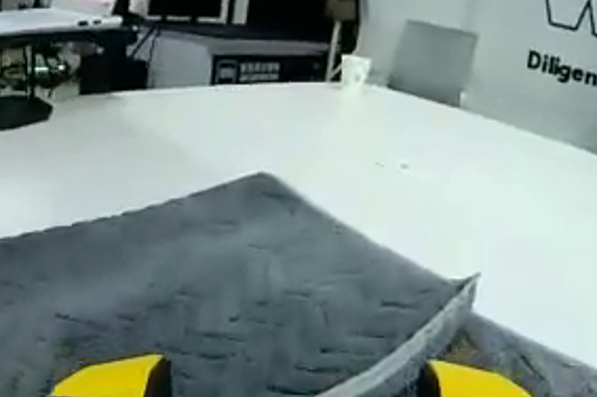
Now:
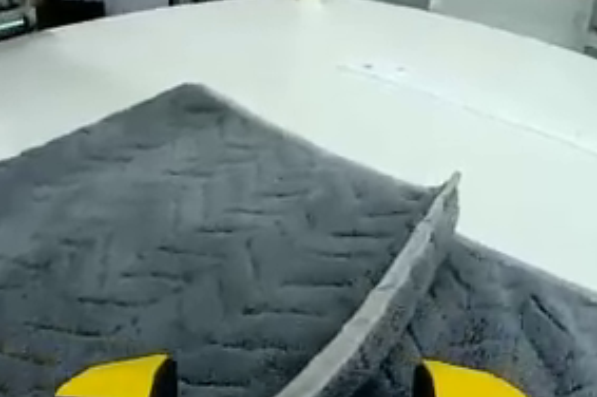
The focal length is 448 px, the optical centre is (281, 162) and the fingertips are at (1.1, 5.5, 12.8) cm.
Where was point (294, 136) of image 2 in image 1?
[351, 227]
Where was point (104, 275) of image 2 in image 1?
[217, 319]
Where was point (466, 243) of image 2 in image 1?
[478, 318]
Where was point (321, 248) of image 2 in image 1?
[375, 312]
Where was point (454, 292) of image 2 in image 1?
[465, 350]
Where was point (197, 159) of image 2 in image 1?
[276, 237]
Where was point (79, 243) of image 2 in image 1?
[192, 294]
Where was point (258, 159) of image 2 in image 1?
[325, 242]
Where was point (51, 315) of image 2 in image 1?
[179, 343]
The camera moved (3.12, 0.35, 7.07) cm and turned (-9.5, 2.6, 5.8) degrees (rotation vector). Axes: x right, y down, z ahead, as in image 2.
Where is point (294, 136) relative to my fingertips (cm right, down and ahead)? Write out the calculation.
Same point in image 1: (351, 227)
Lens distortion: small
Corrected for the turn = (351, 227) rotated by (9.5, -2.6, -5.8) degrees = (332, 146)
Shift in x = 332 - 294 = 38 px
Pixels from centre = 332 - 281 = 51 px
Depth = (focal length * move right - pixels from centre * move ahead) / shift = (448 * 3.12 - 51 * 7.07) / 38 = (1397.76 - 360.57) / 38 = 1037.19 / 38 = 27.3 cm
Right of the camera = (x - centre x) * depth / focal length = (294 - 281) * 27.3 / 448 = 0.8 cm
Down from the camera = (y - centre y) * depth / focal length = (136 - 162) * 27.3 / 448 = -1.6 cm
Offset = (right, down, depth) - fingertips = (0.8, -1.6, 27.3) - (1.1, 5.5, 12.8) = (-0.3, -7.1, 14.5) cm
If I closed now, would that point be between the fingertips? no
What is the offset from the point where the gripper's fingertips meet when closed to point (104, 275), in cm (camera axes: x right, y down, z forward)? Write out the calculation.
Same point in image 1: (217, 319)
Lens distortion: too large to triangulate
Estimated depth: about 16.1 cm
Right of the camera: about -6.9 cm
Down from the camera: about 4.4 cm
Offset = (right, down, depth) - fingertips = (-6.9, 4.4, 16.1) - (1.1, 5.5, 12.8) = (-8.0, -1.1, 3.3) cm
If I closed now, would that point be between the fingertips? no
